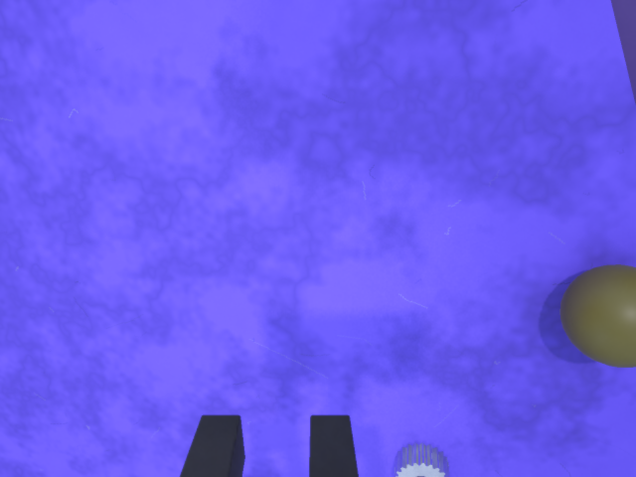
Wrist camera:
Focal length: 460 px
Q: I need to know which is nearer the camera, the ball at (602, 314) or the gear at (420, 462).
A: the ball
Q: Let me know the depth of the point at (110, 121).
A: About 0.213 m from the camera.
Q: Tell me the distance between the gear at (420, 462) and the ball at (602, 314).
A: Best guess: 0.122 m.
